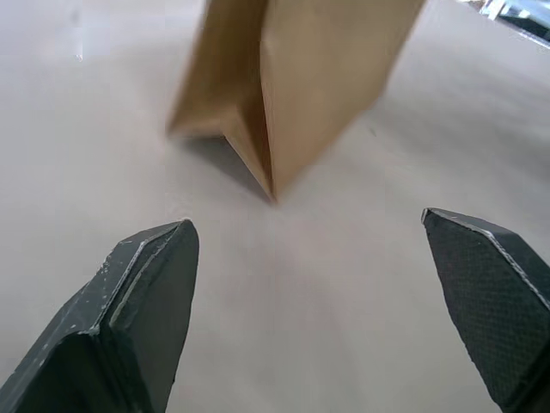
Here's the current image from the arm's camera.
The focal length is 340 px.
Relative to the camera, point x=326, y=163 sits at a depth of 21.5 centimetres.
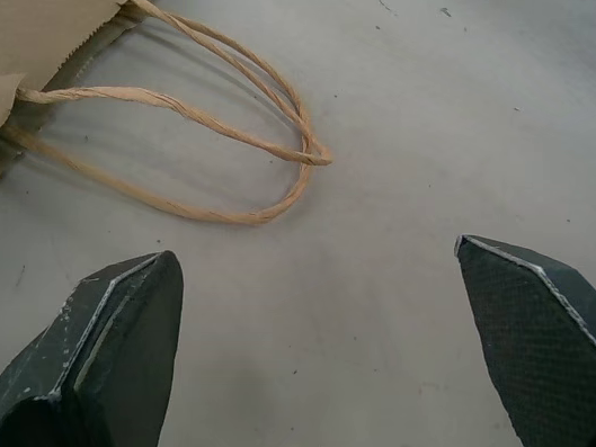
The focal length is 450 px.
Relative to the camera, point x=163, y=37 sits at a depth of 17.7 centimetres.
